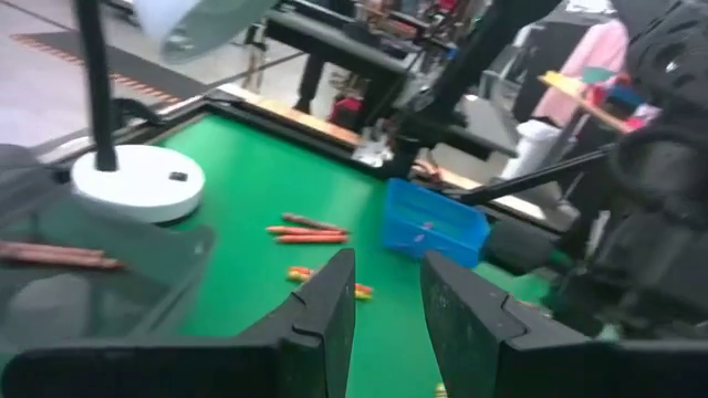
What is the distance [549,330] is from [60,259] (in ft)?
1.207

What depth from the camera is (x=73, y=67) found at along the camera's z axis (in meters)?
2.380

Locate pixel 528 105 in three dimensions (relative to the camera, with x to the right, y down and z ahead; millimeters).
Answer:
(2190, -1239, 4565)

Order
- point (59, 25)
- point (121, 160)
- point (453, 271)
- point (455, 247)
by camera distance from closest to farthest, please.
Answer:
point (453, 271)
point (121, 160)
point (455, 247)
point (59, 25)

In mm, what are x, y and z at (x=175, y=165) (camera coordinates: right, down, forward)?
(-215, -44, 423)

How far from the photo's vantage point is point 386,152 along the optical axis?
68.6 centimetres

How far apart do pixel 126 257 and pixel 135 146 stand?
0.559 feet

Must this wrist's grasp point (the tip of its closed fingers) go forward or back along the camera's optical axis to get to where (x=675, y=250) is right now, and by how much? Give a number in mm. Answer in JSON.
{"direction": "forward", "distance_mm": 66}

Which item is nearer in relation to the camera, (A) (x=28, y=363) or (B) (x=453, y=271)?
(A) (x=28, y=363)

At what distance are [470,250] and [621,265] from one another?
0.816 ft

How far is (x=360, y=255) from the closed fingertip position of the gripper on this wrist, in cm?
34.9

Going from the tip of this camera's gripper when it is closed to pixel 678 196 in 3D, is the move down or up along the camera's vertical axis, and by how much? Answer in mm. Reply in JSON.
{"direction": "up", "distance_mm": 23}

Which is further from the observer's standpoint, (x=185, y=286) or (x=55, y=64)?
(x=55, y=64)

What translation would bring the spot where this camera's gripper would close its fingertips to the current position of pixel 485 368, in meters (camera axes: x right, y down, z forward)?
(0.013, 0.011, -0.045)

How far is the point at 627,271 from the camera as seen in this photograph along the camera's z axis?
0.203m

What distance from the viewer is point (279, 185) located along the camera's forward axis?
52.4 centimetres

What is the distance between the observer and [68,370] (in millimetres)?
36

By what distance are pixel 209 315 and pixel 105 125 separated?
0.709 feet

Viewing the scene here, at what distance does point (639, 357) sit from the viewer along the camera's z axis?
0.115 feet

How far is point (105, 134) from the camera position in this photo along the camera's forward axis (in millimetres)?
356

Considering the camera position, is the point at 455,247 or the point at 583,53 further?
the point at 583,53

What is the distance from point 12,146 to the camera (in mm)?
283

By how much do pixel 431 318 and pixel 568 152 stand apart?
3472 mm

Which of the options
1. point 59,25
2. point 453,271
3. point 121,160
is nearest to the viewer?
point 453,271

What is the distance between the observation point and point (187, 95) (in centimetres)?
261.7

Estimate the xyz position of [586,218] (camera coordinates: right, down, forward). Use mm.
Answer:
(413, 29, 639)

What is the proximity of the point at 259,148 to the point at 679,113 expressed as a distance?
51.8cm
